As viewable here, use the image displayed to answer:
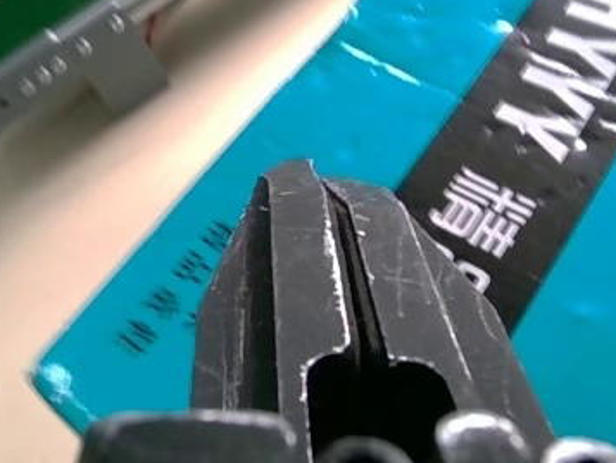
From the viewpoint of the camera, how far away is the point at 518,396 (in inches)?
2.49

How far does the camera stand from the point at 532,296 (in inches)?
5.95

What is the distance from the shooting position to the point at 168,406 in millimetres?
164

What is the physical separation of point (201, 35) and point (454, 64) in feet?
0.71

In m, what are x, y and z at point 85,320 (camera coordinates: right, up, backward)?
(-0.056, -0.022, -0.171)

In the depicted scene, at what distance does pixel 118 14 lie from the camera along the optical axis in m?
0.33

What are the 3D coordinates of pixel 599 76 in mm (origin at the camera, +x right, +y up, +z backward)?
(75, 40, -174)

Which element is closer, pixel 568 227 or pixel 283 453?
pixel 283 453

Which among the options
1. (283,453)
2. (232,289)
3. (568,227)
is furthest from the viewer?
(568,227)

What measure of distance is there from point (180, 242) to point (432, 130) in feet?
0.24

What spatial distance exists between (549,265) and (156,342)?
95 mm

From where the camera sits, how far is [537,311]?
149 millimetres

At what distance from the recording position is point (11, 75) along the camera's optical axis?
31.2cm

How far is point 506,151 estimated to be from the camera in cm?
17.0

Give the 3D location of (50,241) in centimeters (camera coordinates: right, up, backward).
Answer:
(-12.3, -0.5, -32.1)

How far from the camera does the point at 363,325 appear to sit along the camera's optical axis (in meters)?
0.07

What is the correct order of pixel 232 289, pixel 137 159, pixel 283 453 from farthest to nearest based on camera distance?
1. pixel 137 159
2. pixel 232 289
3. pixel 283 453

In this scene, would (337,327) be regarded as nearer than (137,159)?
Yes

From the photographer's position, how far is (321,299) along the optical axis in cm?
6.4

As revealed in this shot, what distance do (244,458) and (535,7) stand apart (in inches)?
6.80

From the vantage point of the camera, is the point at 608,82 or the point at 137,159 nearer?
the point at 608,82

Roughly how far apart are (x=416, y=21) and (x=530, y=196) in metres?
0.06

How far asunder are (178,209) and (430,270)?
4.67 inches
